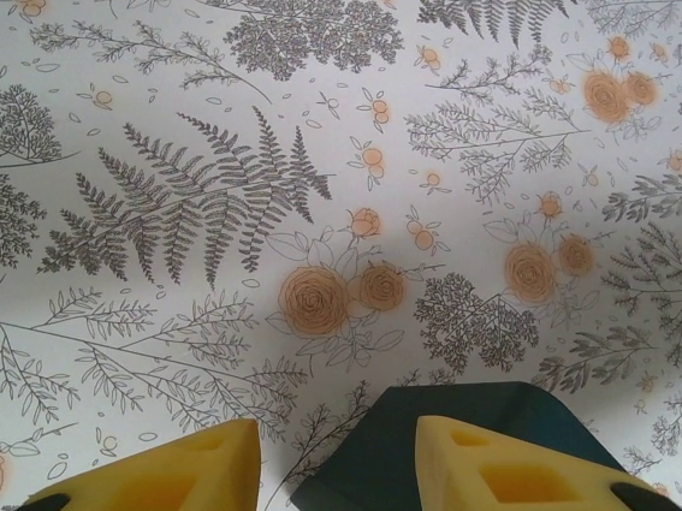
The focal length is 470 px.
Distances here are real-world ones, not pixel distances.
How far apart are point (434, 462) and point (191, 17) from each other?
292 mm

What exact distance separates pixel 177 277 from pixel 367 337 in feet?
0.356

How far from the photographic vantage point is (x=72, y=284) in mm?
226

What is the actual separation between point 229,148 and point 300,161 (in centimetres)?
4.2

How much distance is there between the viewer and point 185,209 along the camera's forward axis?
0.827 feet

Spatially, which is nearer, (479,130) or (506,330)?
(506,330)

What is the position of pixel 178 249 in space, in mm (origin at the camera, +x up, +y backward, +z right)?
(3, -245, -86)

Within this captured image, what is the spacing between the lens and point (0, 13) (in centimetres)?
24.9

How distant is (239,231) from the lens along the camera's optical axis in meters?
0.258

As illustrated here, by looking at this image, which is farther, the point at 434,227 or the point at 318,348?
the point at 434,227

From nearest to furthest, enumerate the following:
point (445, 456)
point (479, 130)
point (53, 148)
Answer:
point (445, 456)
point (53, 148)
point (479, 130)

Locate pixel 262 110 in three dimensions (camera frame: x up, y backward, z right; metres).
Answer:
(0.087, -0.281, -0.047)

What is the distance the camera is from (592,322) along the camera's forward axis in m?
0.314

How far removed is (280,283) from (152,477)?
0.190m

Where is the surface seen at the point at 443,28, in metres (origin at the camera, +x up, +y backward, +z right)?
(0.164, -0.342, 0.074)

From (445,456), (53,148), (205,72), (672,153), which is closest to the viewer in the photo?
(445,456)

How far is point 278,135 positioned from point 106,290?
0.425 ft

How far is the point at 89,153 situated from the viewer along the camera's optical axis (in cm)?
24.4

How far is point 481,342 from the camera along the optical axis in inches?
11.25

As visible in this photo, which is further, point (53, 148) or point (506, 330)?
point (506, 330)

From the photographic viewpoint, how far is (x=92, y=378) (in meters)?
0.218

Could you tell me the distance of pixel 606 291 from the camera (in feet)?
1.065

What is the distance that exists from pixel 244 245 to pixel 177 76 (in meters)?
0.108
